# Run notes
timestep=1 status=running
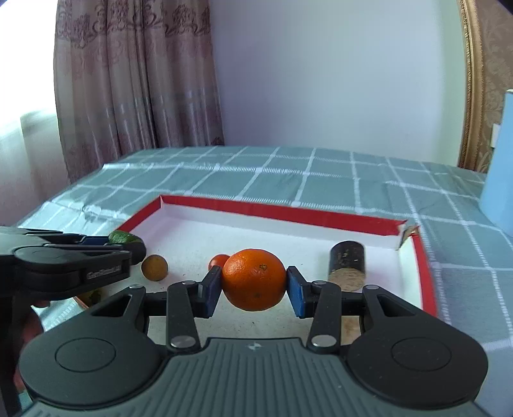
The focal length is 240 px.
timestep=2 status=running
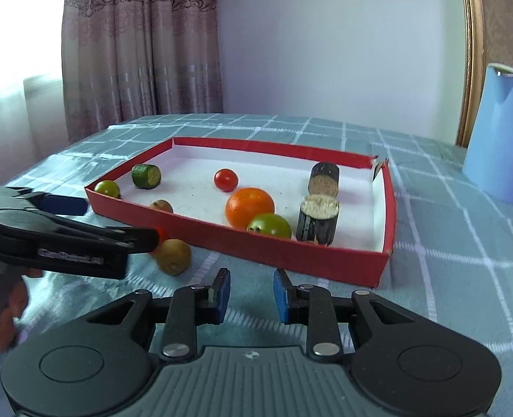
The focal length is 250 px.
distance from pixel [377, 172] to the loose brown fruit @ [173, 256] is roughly 0.261 metres
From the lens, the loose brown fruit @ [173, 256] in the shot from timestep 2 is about 0.179 metres away.
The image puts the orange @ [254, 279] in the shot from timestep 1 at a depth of 0.121 metres.
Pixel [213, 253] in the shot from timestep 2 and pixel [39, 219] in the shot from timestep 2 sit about 0.137 metres from each other.
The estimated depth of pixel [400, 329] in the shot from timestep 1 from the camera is 0.055 metres.
